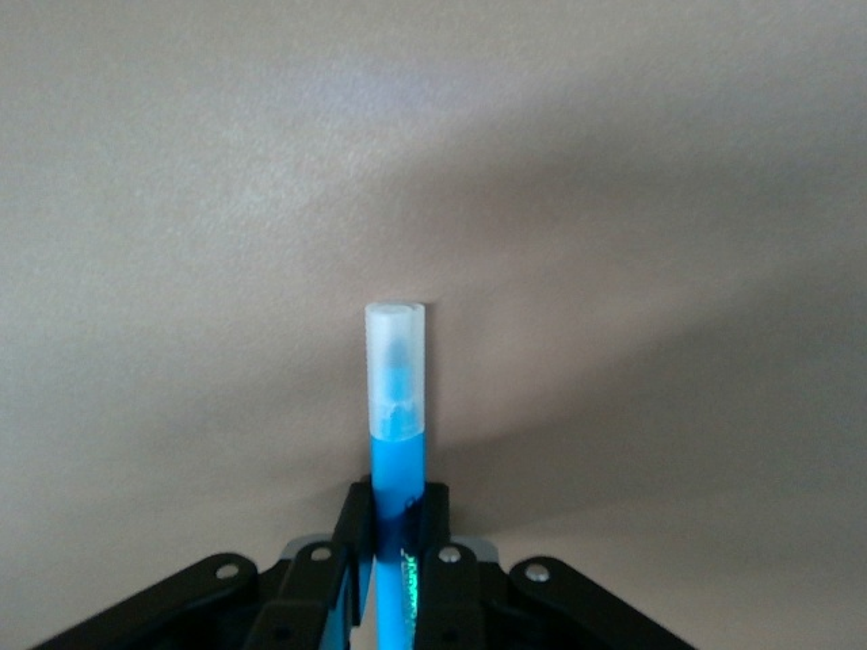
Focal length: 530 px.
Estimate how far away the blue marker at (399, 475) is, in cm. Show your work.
True size ≈ 1.4 cm
Edge pixels: (371, 476), (423, 475)
Size in pixels = √((423 - 371)² + (476 - 475)²) = 52 px
Distance from the camera = focal length × true size / size in pixels = 530 × 1.4 / 52 = 14.3 cm
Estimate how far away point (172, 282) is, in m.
0.148
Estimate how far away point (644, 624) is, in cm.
9.4
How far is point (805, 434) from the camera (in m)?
0.141
